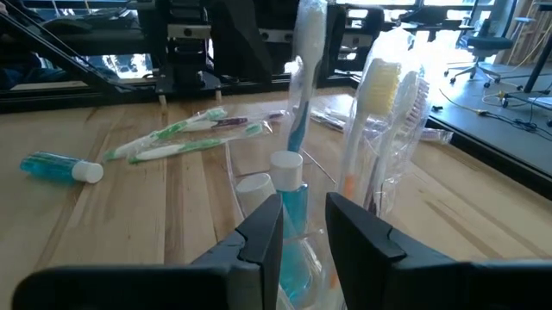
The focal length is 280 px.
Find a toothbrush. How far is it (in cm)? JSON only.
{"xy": [161, 151], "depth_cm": 37.0}
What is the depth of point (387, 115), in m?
0.148
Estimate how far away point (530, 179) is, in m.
0.324
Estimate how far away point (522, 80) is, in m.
3.439
